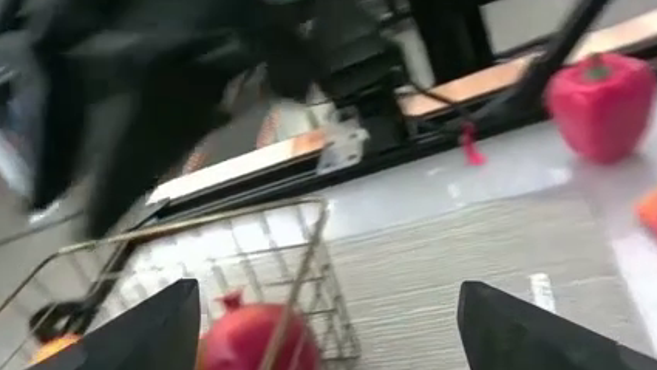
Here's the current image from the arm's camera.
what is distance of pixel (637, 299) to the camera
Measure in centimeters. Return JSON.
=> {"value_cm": 31.4}
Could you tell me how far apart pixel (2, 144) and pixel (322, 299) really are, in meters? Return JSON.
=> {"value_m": 3.895}
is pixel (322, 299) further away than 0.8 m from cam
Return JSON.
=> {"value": false}
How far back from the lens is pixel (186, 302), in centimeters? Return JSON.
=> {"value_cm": 9.1}
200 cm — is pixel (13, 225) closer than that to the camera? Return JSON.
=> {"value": false}
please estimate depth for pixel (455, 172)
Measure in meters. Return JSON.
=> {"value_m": 0.502}
